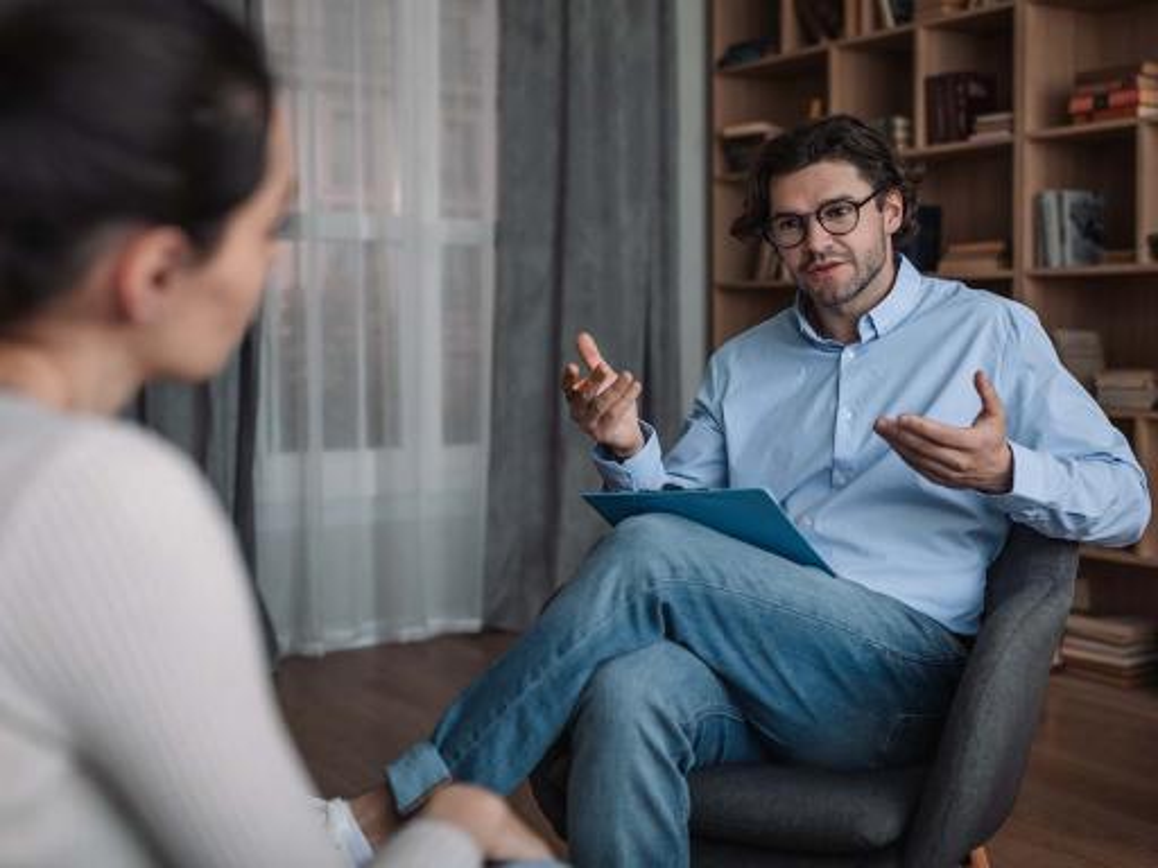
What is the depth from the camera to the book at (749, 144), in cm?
453.5
